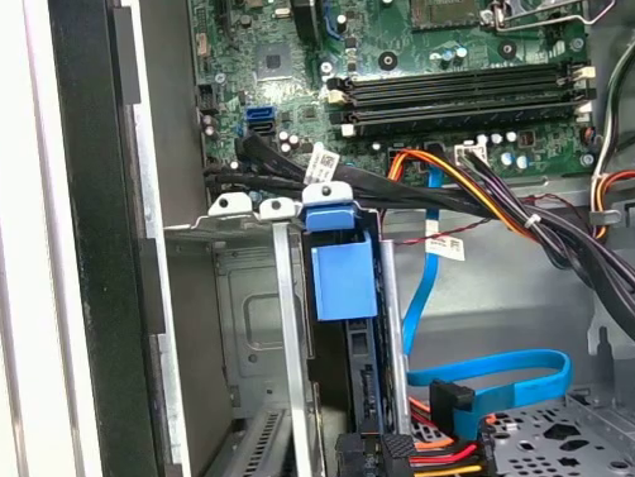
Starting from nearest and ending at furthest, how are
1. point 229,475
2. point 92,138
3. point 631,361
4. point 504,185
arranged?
point 92,138, point 229,475, point 504,185, point 631,361

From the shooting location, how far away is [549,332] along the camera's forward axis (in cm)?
32.5

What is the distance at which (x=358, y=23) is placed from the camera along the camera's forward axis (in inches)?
12.57

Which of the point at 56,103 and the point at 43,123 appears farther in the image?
the point at 43,123

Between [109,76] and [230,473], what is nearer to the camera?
[109,76]

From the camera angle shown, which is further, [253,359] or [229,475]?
[253,359]

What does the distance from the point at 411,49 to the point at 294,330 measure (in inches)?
8.48

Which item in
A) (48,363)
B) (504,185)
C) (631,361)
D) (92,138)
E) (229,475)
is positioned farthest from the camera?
(48,363)

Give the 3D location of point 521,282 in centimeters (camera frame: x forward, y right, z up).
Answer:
(32.8, 13.6, -3.0)

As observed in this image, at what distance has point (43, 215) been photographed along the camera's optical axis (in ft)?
1.137

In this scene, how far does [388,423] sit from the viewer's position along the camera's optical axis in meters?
0.184

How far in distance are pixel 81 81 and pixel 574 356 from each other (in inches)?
12.67

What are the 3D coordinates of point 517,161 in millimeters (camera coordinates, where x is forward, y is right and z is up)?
(304, 123, 47)

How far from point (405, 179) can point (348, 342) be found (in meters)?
0.152

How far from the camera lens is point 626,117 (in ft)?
1.041

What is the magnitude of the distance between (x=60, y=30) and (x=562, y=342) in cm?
32.3

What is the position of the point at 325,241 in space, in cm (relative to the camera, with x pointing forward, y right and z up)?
(17.9, 0.3, -0.1)

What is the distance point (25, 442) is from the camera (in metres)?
0.344

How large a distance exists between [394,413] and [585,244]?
13.3 cm

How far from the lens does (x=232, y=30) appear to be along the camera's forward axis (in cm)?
32.1

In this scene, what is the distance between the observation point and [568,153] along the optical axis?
1.020 feet

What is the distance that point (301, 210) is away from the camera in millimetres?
178

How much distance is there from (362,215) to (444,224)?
0.130 metres
